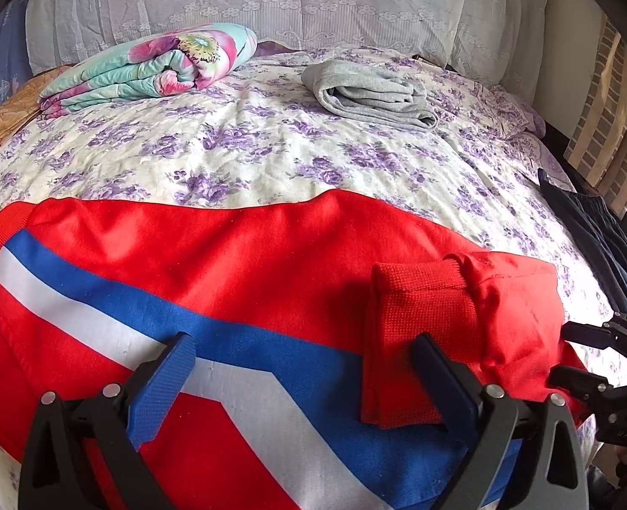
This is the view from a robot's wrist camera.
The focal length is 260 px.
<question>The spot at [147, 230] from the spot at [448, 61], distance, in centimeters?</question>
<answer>91.3 cm</answer>
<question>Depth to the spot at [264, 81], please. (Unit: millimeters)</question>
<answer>454 mm</answer>
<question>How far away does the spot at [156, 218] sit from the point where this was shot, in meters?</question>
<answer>0.127 m</answer>
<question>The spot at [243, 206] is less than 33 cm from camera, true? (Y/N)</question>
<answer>Y</answer>
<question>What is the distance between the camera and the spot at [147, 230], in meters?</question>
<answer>0.122 m</answer>
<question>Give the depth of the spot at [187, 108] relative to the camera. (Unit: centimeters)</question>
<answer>26.9 cm</answer>
